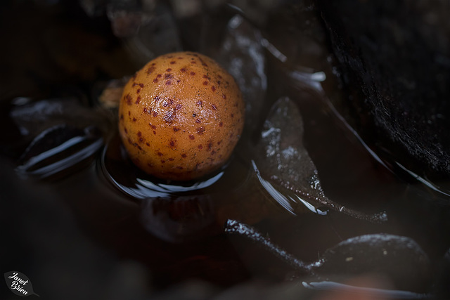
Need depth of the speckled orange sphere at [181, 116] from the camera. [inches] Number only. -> 2.0
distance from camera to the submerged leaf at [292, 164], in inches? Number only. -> 2.3
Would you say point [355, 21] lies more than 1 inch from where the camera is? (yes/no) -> Yes
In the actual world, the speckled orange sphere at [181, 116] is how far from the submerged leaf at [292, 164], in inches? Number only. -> 0.5
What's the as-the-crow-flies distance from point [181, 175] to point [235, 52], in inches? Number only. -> 0.7
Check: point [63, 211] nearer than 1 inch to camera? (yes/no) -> No
